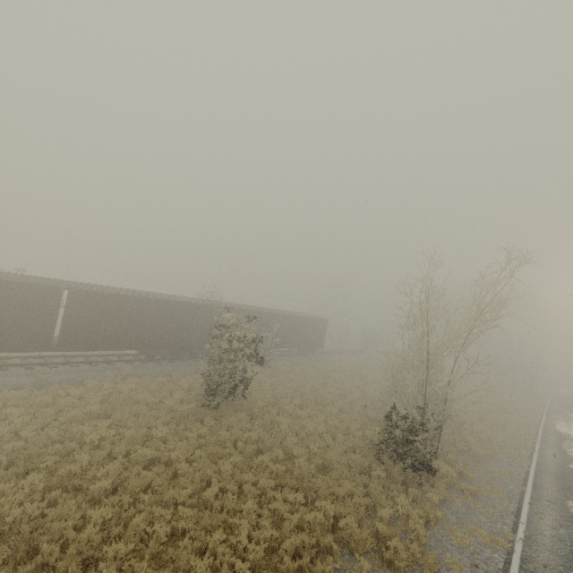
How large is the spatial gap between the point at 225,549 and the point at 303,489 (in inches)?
144

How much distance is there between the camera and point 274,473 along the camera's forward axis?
36.3 ft

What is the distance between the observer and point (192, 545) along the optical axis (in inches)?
292

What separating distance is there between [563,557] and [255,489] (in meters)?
10.1

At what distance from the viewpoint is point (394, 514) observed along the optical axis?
1017 cm

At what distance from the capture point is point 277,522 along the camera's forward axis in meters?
8.91

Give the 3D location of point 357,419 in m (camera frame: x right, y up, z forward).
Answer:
(4.49, -8.39, 18.08)

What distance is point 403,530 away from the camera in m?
9.45

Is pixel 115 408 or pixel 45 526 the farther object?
pixel 115 408

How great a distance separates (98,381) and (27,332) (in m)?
4.36

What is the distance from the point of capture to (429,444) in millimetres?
13250

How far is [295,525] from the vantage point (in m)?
8.85

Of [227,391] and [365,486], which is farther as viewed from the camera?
[227,391]

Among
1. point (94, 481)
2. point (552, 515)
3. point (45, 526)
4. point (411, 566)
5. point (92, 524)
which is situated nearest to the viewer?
point (45, 526)

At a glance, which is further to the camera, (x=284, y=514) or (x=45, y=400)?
(x=45, y=400)

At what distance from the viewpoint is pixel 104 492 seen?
874cm

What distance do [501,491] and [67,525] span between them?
16.6 metres

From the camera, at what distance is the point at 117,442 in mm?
11242

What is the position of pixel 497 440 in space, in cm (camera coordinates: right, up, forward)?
(1420, -1034, 1930)

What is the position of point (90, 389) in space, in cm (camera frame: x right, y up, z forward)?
(-1041, -546, 1525)

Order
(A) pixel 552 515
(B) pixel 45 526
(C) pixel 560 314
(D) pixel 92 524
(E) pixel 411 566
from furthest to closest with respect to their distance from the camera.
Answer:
(C) pixel 560 314, (A) pixel 552 515, (E) pixel 411 566, (D) pixel 92 524, (B) pixel 45 526

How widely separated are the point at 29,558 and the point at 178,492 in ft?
11.6

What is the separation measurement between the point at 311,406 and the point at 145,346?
39.3 ft
